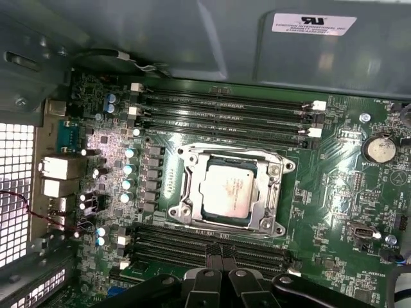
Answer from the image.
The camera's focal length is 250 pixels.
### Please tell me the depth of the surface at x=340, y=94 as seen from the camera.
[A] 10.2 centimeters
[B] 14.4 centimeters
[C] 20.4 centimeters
[C]

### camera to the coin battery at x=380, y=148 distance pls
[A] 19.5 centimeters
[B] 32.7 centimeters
[A]

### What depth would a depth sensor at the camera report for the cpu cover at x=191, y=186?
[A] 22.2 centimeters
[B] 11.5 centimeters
[A]

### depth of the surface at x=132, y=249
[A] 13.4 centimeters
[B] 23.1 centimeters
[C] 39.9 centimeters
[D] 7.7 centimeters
[B]

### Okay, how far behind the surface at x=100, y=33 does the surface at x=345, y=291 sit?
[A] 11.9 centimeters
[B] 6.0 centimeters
[B]

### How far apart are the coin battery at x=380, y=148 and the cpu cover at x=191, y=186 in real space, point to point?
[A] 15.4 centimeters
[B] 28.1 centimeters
[A]

